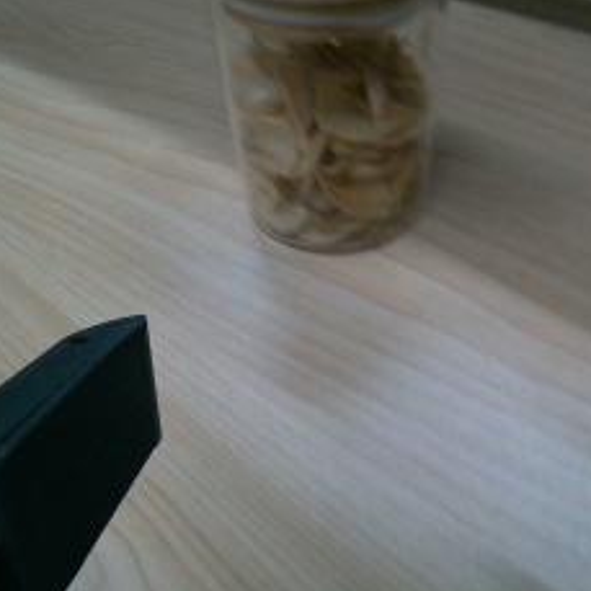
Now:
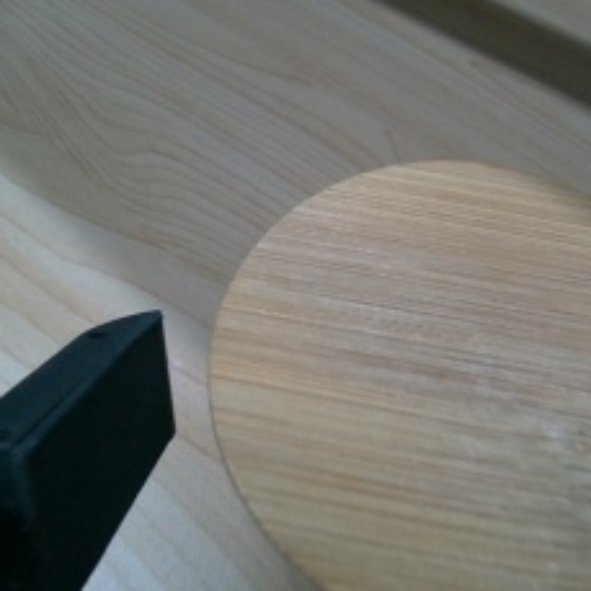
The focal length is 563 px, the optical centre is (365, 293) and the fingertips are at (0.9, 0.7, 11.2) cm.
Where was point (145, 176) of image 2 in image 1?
[120, 56]
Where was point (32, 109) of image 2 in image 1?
[23, 29]
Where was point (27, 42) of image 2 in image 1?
out of view
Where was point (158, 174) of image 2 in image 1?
[129, 54]
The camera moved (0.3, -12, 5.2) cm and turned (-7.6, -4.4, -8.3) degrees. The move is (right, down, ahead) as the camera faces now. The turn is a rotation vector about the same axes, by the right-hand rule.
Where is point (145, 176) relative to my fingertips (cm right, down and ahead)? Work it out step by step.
Same point in image 1: (120, 56)
Lens distortion: small
Without the rotation = (120, 56) rotated by (7.6, 4.4, 8.3) degrees = (198, -61)
Shift in y = -61 − 176 = -237 px
Pixels from centre = -61 − 293 = -354 px
Depth = (focal length × move down − pixels from centre × move ahead) / shift = (563 × (-12) − (-354) × 5.2) / (-237) = (-6756 − (-1840.8)) / (-237) = -4915.2 / (-237) = 20.7 cm
Right of the camera = (x − centre x) × depth / focal length = (145 − 365) × 20.7 / 563 = -8.1 cm
Down from the camera = (y − centre y) × depth / focal length = (176 − 293) × 20.7 / 563 = -4.3 cm
Offset = (right, down, depth) − fingertips = (-8.1, -4.3, 20.7) − (0.9, 0.7, 11.2) = (-9.0, -5.0, 9.5) cm
Between the fingers? no
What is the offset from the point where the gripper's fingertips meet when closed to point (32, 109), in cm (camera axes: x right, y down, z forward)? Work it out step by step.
Same point in image 1: (23, 29)
Lens distortion: small
Without the rotation = (23, 29) rotated by (7.6, 4.4, 8.3) degrees = (103, -102)
Shift in y = -102 − 109 = -211 px
Pixels from centre = -102 − 293 = -395 px
Depth = (focal length × move down − pixels from centre × move ahead) / shift = (563 × (-12) − (-395) × 5.2) / (-211) = (-6756 − (-2054)) / (-211) = -4702 / (-211) = 22.3 cm
Right of the camera ≈ -13.3 cm
Down from the camera ≈ -7.4 cm
Offset = (right, down, depth) − fingertips = (-13.3, -7.4, 22.3) − (0.9, 0.7, 11.2) = (-14.2, -8.1, 11.1) cm
Between the fingers? no
